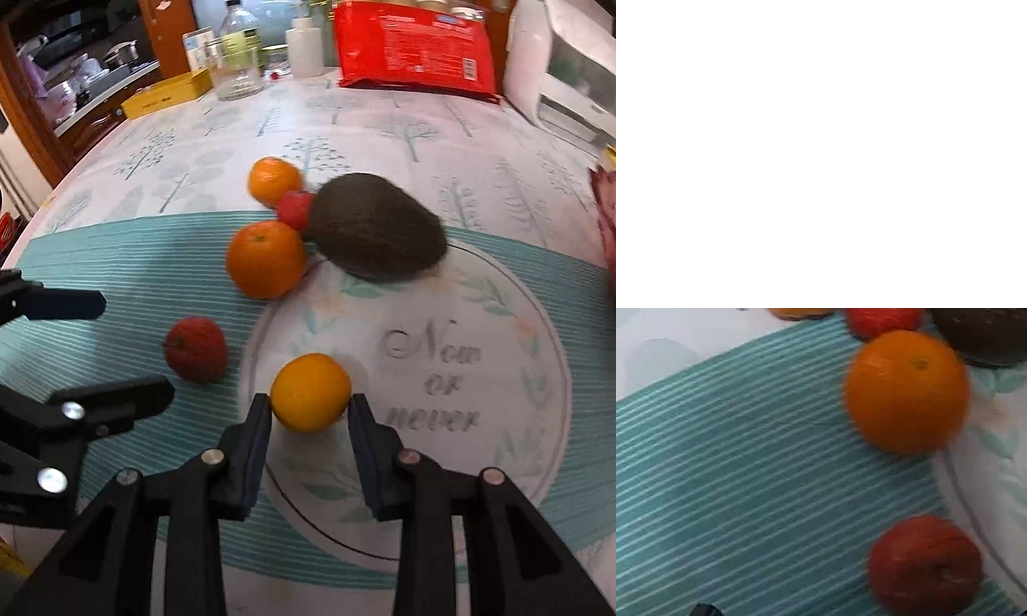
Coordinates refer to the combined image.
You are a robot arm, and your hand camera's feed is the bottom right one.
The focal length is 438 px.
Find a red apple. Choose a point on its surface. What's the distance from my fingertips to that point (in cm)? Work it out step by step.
Where the fingertips would meet: pixel (864, 611), depth ≈ 13.1 cm
Red apple: pixel (924, 576), depth ≈ 12.6 cm
Ahead = object depth - fingertip depth = 12.6 - 13.1 = -0.5 cm
Right of the fingertips ≈ 1.7 cm
Down from the fingertips ≈ -1.2 cm
Straight-line distance = sqrt(ahead^2 + right^2 + down^2) = sqrt((-0.5)^2 + 1.7^2 + (-1.2)^2) = 2.1 cm
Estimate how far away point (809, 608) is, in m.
0.145
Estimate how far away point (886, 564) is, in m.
0.130
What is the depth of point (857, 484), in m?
0.162
